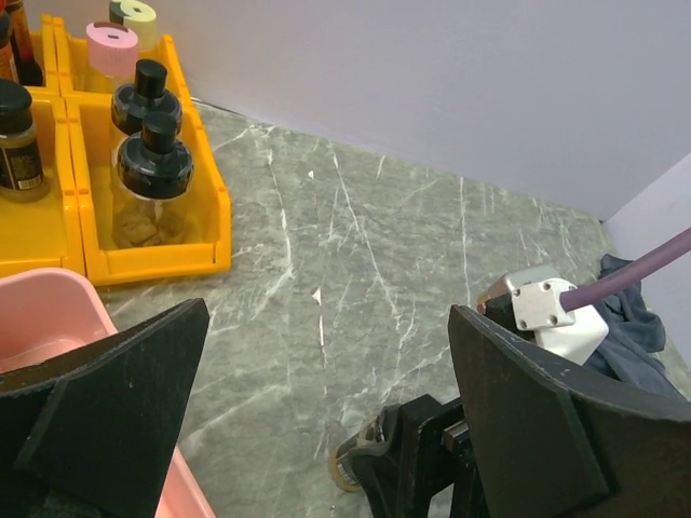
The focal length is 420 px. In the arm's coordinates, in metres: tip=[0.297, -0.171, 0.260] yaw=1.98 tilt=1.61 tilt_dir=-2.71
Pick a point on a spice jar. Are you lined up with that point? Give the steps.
Spice jar: at (154, 162)
Where the gripper would land if it went straight down: (208, 482)
Offset right in the picture ~ -0.107 m
Offset up in the picture ~ 0.195 m
Picture right, in the arm's axes = (cos(yaw), sin(yaw)) = (cos(1.98), sin(1.98)) = (-0.398, 0.917)
Picture up, in the arm's axes = (-sin(yaw), cos(yaw)) = (-0.917, -0.398)
Move = offset right * picture right + offset up * picture up = -0.107 * (-0.398, 0.917) + 0.195 * (-0.917, -0.398) = (-0.136, -0.176) m
Target = tip + move = (0.297, -0.171) + (-0.136, -0.176) = (0.161, -0.347) m
Length of the move = sqrt((-0.136)**2 + (-0.176)**2) = 0.222 m
Lined up (within 0.02 m)? 0.222 >= 0.02, so no
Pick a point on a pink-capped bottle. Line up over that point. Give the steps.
Pink-capped bottle: at (111, 42)
Where the gripper would land if it went straight down: (208, 482)
Offset right in the picture ~ -0.195 m
Offset up in the picture ~ 0.347 m
Picture right, in the arm's axes = (cos(yaw), sin(yaw)) = (cos(1.98), sin(1.98)) = (-0.398, 0.917)
Picture up, in the arm's axes = (-sin(yaw), cos(yaw)) = (-0.917, -0.398)
Move = offset right * picture right + offset up * picture up = -0.195 * (-0.398, 0.917) + 0.347 * (-0.917, -0.398) = (-0.241, -0.317) m
Target = tip + move = (0.297, -0.171) + (-0.241, -0.317) = (0.056, -0.488) m
Length of the move = sqrt((-0.241)**2 + (-0.317)**2) = 0.398 m
Lined up before moving (within 0.02 m)? 0.398 >= 0.02, so no
